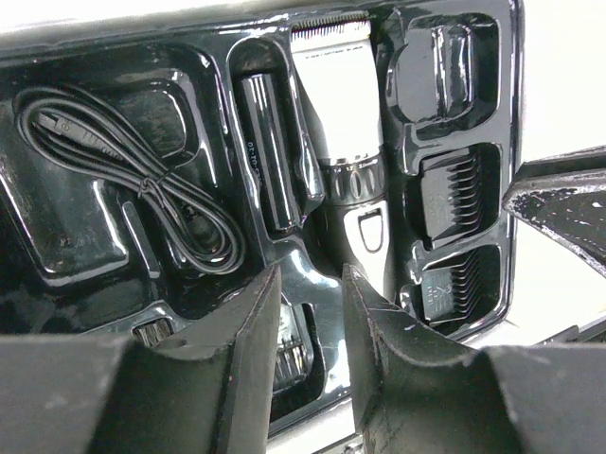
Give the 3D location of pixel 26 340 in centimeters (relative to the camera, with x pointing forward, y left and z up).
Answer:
(3.5, 2.7, -1.1)

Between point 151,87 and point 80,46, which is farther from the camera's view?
point 151,87

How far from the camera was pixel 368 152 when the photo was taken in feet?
0.560

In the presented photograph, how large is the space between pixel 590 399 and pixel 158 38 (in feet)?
0.468

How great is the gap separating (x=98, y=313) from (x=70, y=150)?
0.068 metres

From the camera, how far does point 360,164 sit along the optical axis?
0.170 metres

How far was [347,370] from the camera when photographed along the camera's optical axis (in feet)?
0.656

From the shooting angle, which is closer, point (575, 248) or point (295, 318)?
point (575, 248)

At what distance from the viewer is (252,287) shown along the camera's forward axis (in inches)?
4.55

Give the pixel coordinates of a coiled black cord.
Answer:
(142, 189)

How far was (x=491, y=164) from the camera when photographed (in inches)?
7.87

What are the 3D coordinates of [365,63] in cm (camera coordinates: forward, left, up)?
(16.6, -2.6, 7.4)

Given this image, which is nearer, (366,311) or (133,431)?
(133,431)

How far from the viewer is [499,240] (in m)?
0.216

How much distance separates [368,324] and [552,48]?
0.279m

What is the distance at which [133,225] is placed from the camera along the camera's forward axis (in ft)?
0.502

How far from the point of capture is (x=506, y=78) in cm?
18.2

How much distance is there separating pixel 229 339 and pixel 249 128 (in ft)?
0.312

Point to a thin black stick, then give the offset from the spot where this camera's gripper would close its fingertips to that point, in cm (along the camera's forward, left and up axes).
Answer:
[270,156], offset (0.5, 1.7, 4.9)
